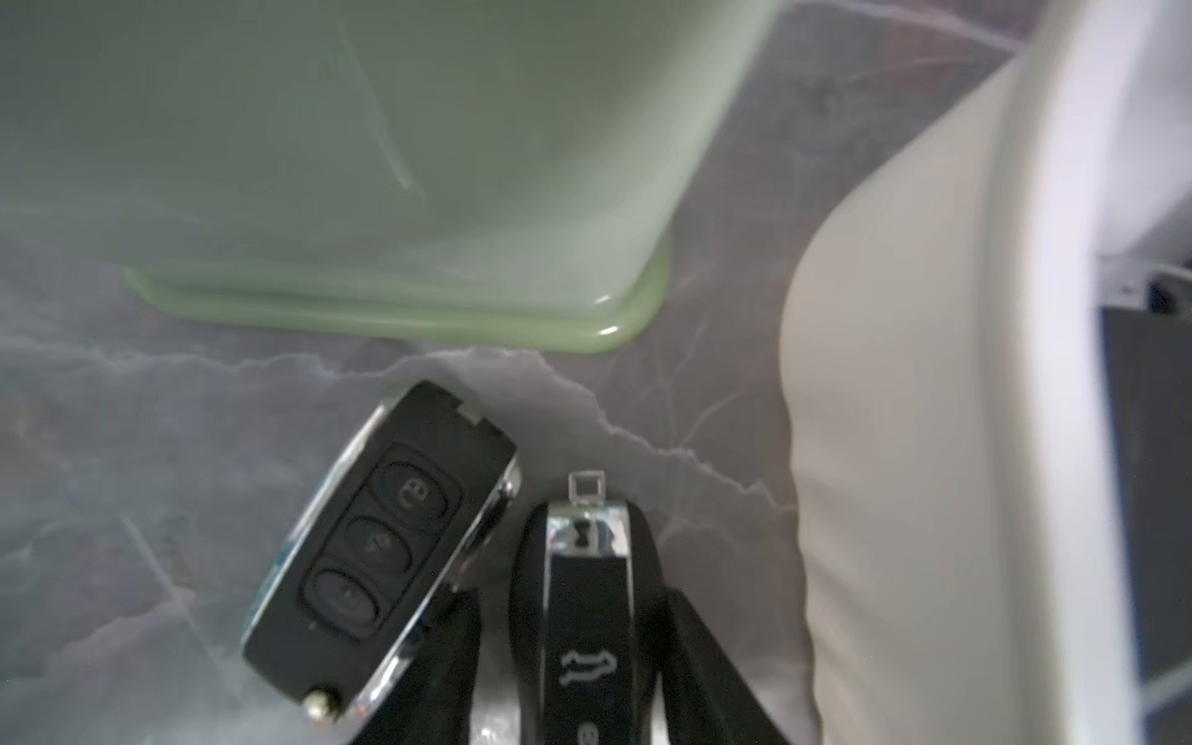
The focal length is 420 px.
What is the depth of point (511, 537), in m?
0.095
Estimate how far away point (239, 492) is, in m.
0.094
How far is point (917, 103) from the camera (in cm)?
9.9
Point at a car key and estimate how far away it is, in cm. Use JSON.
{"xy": [416, 492], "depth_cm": 7.7}
